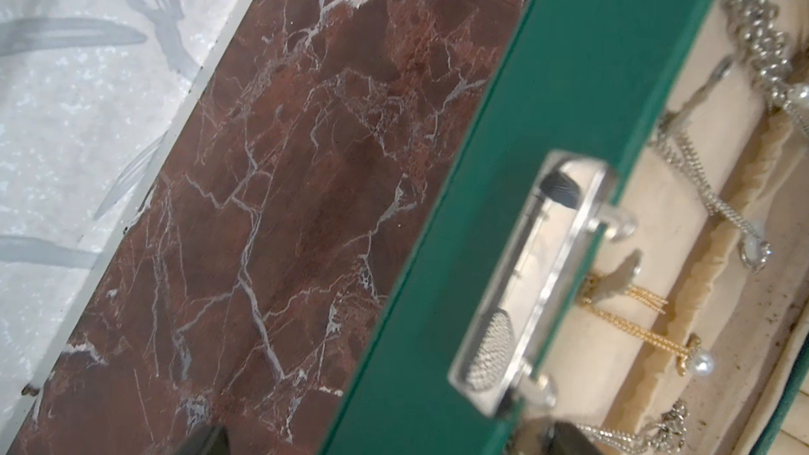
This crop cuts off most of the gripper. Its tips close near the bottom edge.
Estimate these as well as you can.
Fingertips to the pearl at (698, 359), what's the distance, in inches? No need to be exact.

5

